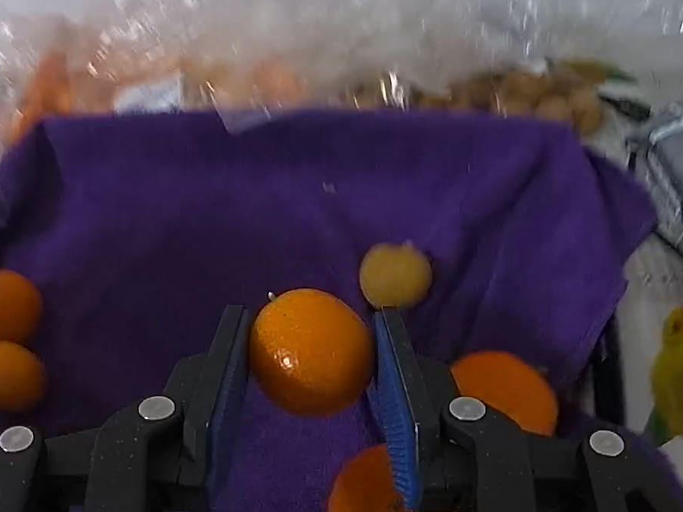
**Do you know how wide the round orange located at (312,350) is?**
about 2.8 centimetres

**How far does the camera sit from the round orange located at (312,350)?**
about 10.0 centimetres

